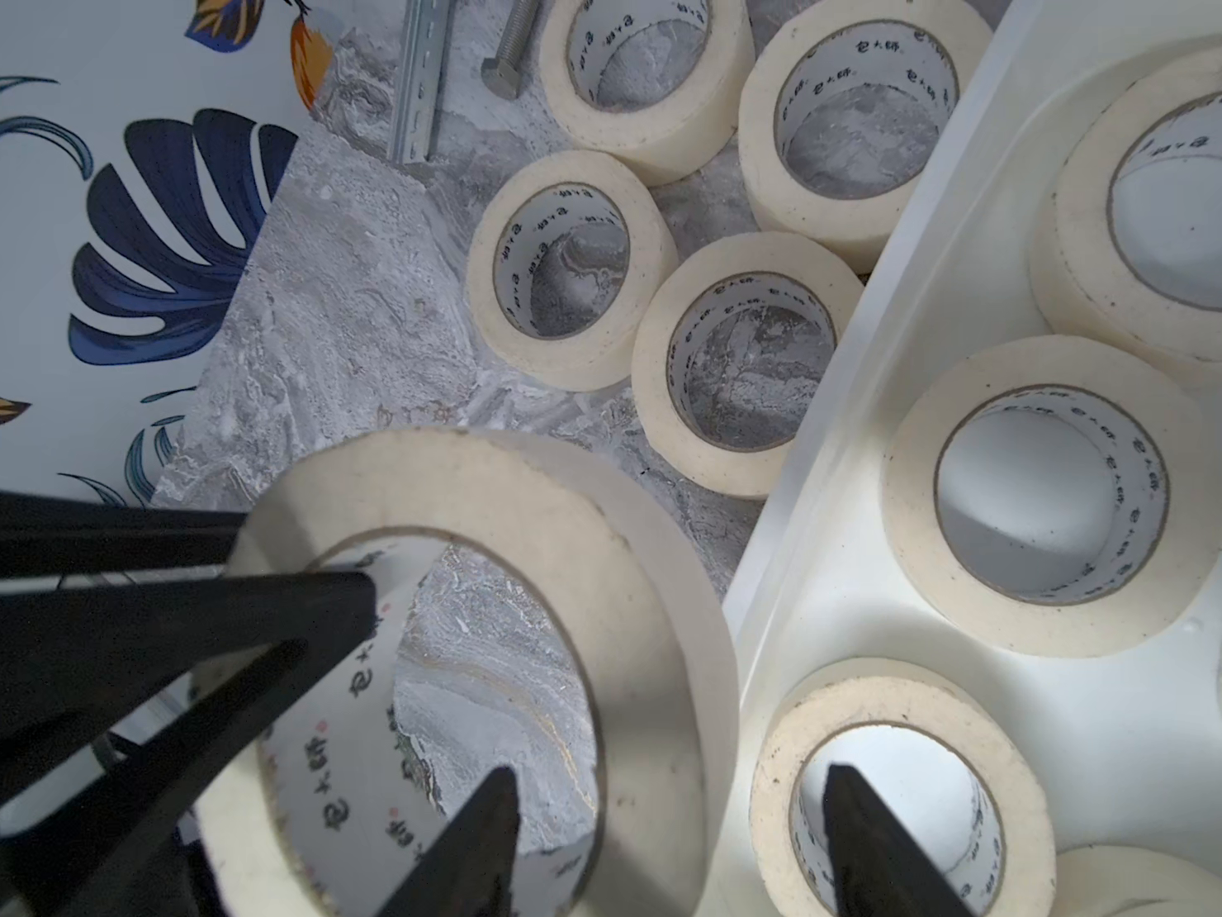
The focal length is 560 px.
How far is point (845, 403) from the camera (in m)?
0.208
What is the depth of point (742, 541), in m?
0.283
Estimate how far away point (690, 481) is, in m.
0.295
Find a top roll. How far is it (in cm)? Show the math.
Position in the image: (665, 139)
Edge pixels: (545, 93), (740, 93)
Size in the image = 740 - 545 = 195 px
True size ~ 10.7 cm
Distance from the camera = focal length * true size / size in the image = 560 * 10.7 / 195 = 30.7 cm
